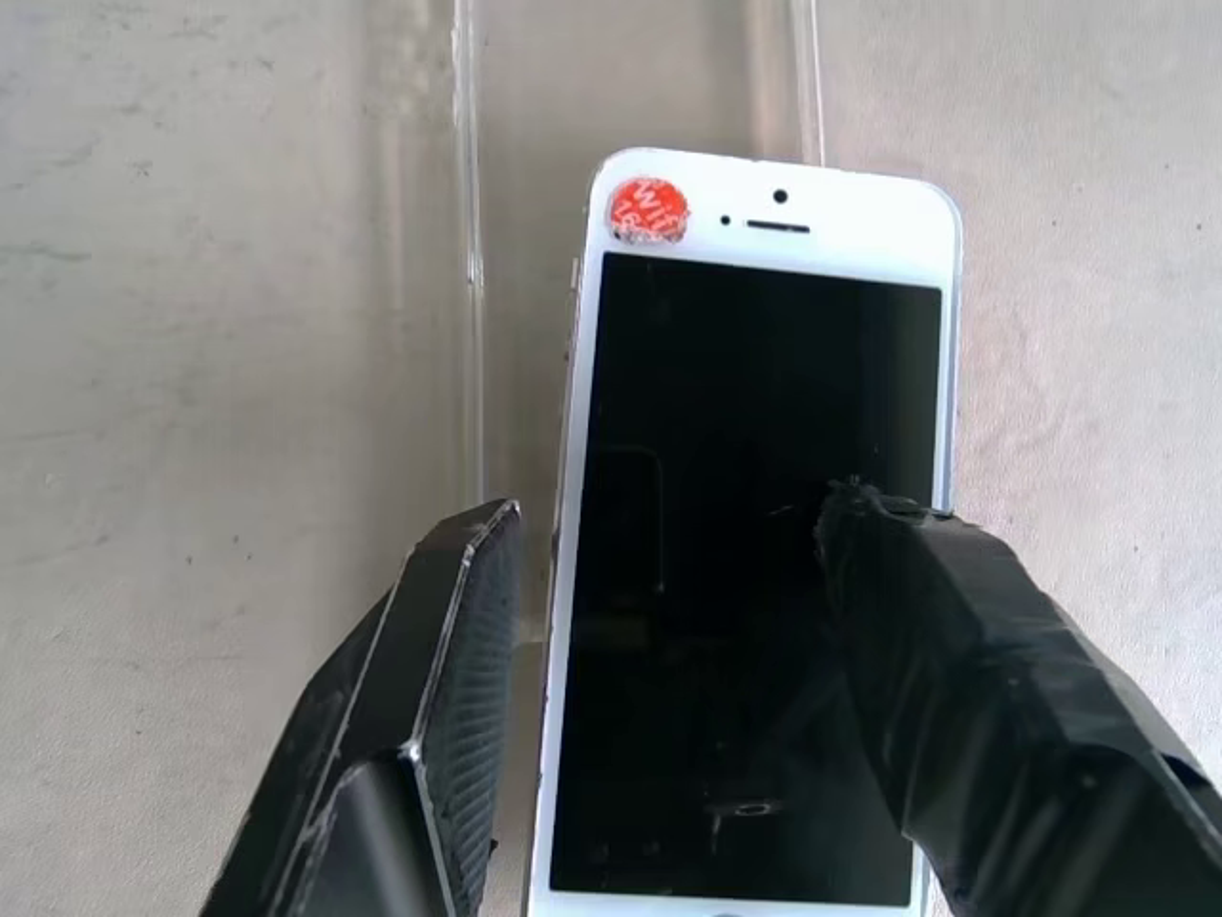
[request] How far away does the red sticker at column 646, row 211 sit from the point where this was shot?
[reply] 104 millimeters
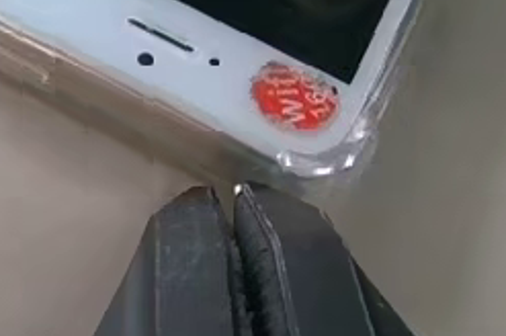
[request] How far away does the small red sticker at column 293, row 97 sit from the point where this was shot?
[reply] 107 millimeters
